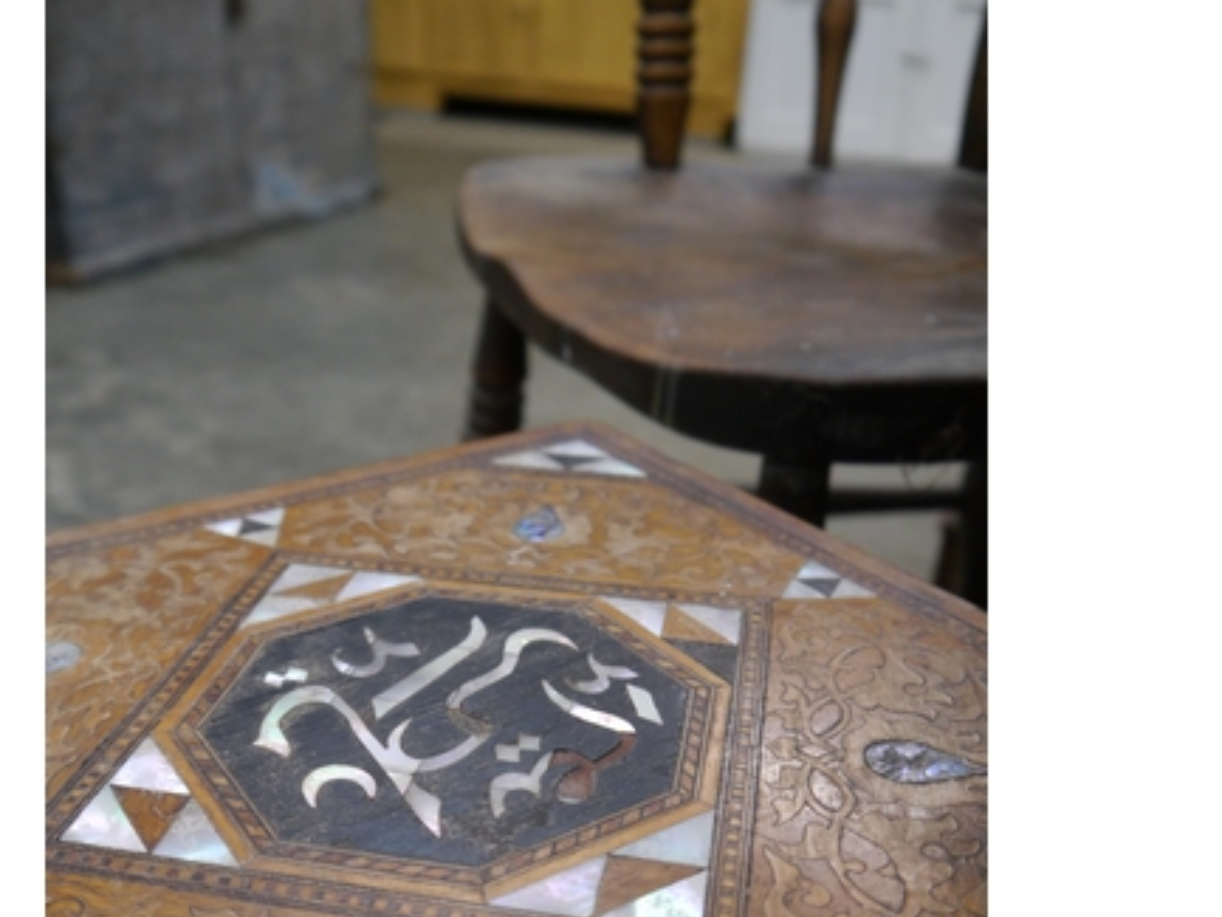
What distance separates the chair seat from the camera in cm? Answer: Around 112.3 cm.
